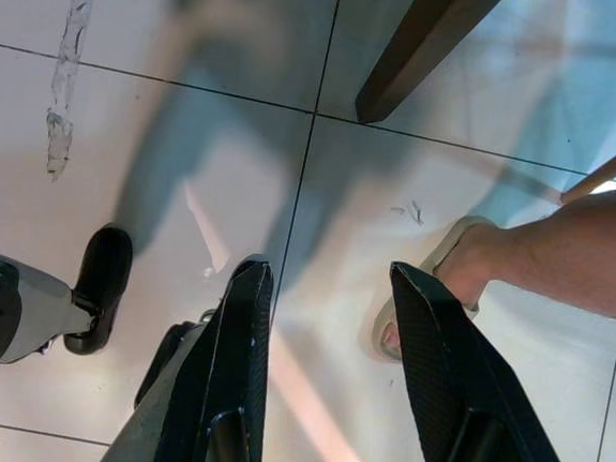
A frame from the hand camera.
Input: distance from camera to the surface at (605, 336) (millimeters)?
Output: 710 millimetres
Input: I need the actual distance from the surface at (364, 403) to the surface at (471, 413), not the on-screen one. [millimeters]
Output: 659 millimetres
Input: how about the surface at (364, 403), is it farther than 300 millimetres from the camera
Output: Yes
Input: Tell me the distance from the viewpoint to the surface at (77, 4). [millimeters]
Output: 621 millimetres
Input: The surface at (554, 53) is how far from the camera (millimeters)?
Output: 680 millimetres
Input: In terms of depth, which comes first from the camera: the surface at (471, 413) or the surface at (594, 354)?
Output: The surface at (471, 413)
